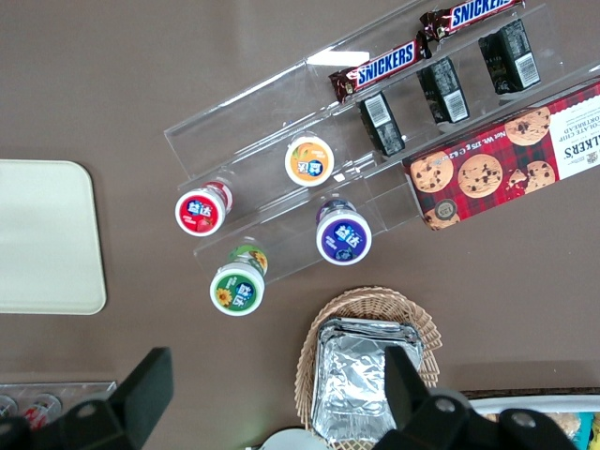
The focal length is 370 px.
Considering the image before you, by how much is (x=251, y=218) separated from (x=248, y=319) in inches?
6.98

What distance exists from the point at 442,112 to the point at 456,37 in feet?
0.315

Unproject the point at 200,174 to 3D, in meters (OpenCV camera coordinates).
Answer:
(-0.159, -0.071, 0.560)

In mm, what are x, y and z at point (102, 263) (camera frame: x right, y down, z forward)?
(-329, 68, 605)

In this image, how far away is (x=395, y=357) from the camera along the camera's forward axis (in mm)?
127

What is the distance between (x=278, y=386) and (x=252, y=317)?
0.464ft

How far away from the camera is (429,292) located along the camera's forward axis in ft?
2.019

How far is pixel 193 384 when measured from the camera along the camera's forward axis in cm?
65.9

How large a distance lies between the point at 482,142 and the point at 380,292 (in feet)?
0.925

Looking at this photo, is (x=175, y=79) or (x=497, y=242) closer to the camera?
(x=175, y=79)

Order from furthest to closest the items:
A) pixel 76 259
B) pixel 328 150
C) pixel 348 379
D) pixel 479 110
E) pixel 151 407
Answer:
pixel 76 259, pixel 348 379, pixel 479 110, pixel 328 150, pixel 151 407

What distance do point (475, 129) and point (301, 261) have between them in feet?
0.906

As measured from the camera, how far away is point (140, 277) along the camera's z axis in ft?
2.001

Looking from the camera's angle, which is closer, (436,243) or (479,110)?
(479,110)

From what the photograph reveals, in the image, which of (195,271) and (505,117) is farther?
(195,271)

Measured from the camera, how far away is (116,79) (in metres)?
0.534

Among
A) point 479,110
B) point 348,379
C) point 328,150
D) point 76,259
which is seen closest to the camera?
point 328,150

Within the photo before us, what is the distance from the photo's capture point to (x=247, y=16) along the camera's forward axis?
0.514 metres

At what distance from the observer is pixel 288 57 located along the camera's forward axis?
524 mm

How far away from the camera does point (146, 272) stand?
608mm

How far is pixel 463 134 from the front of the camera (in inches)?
16.60

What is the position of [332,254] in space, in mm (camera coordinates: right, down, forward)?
(27, 33, 379)

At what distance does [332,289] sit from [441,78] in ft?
1.165
